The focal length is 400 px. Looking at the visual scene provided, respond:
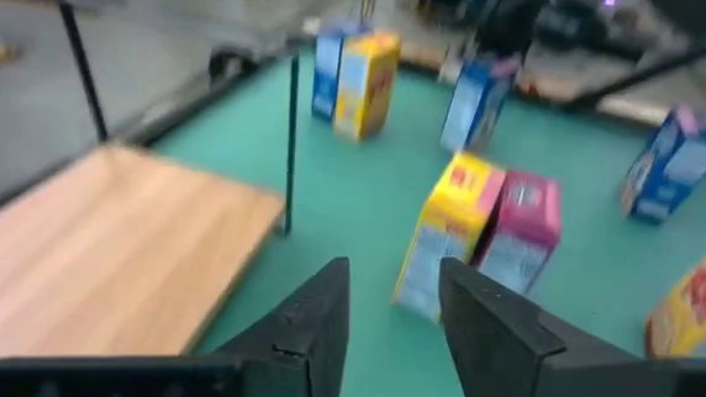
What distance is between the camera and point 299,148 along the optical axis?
51.0 cm

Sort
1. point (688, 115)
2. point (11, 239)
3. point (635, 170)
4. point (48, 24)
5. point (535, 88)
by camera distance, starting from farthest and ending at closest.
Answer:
point (48, 24)
point (535, 88)
point (635, 170)
point (688, 115)
point (11, 239)

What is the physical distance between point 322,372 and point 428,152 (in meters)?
0.487

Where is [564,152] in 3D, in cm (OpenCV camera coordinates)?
(30.6, -6.7, 57.2)

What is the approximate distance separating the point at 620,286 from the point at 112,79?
9.075ft

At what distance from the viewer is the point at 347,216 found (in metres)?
0.427

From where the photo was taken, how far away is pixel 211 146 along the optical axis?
494mm

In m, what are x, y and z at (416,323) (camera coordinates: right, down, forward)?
(0.054, 0.106, 0.336)

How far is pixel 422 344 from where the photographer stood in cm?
32.2

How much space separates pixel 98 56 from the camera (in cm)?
260.0

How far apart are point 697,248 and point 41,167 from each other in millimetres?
2227

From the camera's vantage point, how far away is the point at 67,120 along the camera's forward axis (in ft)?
6.759

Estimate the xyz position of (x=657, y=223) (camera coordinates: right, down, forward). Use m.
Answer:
(0.368, 0.031, 0.472)

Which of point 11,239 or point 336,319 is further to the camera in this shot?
point 11,239

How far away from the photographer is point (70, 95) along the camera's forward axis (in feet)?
7.355

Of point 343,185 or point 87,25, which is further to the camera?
point 87,25

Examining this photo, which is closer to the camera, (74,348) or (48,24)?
(74,348)

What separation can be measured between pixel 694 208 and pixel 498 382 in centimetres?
60.2

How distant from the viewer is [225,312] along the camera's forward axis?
0.326 metres

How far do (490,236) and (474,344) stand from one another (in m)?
0.218

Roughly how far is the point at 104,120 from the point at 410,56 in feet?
1.730

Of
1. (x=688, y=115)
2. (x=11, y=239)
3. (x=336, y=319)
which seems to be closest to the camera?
(x=336, y=319)

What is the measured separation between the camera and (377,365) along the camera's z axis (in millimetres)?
304
